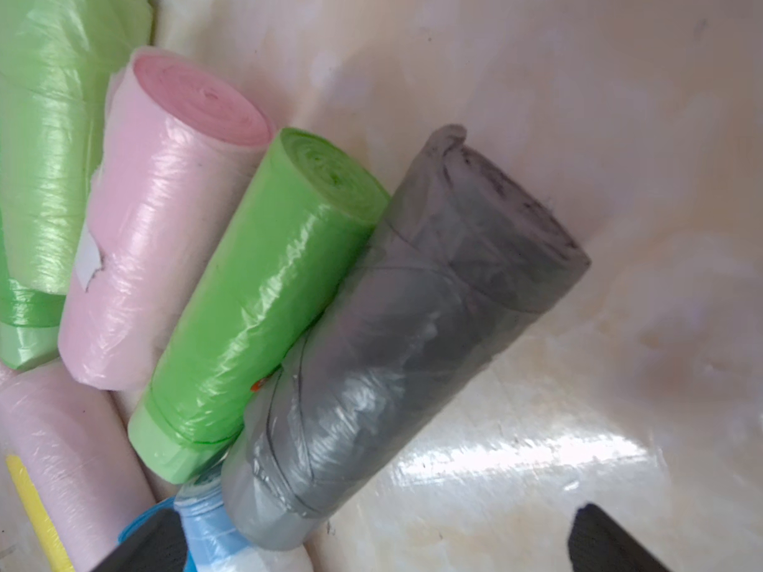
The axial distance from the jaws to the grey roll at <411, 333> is 3.0 centimeters.
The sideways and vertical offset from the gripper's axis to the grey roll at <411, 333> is 1.0 centimeters to the right and 3.1 centimeters up.
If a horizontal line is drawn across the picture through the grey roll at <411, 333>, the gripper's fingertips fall below it.
